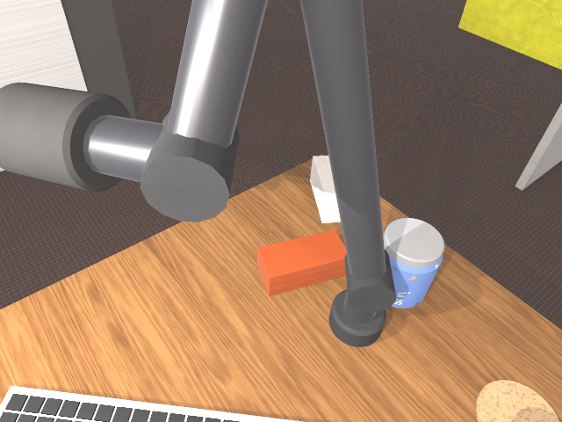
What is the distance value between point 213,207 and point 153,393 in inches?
12.77

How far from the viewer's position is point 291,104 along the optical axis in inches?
87.71

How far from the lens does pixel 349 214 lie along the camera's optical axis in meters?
0.40

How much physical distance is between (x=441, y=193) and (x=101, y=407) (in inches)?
62.90

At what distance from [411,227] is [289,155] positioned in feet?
4.61

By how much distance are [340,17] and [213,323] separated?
0.41 m

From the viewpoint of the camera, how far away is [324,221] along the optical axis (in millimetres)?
689

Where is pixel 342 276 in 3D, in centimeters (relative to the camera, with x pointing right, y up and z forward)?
(8.6, -9.3, 61.7)

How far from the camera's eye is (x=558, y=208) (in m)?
1.75

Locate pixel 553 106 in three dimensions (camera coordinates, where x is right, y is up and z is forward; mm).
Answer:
(1458, 556, 2329)

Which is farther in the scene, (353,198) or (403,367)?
(403,367)

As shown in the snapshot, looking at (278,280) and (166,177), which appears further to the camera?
(278,280)

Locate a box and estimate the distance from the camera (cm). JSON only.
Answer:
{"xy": [301, 262], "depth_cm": 57.8}

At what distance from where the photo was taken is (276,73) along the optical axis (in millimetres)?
2453

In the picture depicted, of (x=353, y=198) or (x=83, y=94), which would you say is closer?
(x=83, y=94)

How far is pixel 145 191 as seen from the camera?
25.6 cm

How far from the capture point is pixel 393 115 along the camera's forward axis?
7.201 feet

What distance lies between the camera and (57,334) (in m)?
0.54
